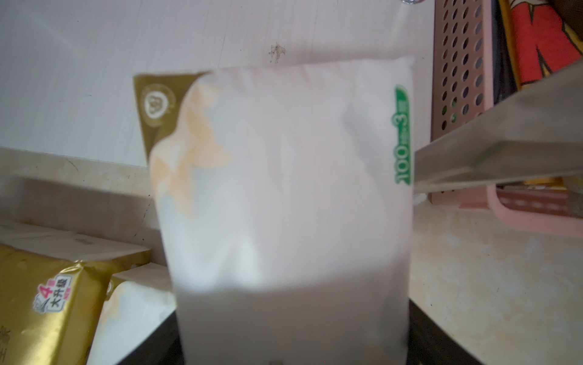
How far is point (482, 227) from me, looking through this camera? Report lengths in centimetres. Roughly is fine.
21 centimetres

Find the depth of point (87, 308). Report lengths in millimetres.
163 millimetres

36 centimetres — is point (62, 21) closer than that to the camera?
yes

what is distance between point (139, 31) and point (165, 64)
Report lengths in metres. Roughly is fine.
0.04 metres

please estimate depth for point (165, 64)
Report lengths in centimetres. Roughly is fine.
18 centimetres

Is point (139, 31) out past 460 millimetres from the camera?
no

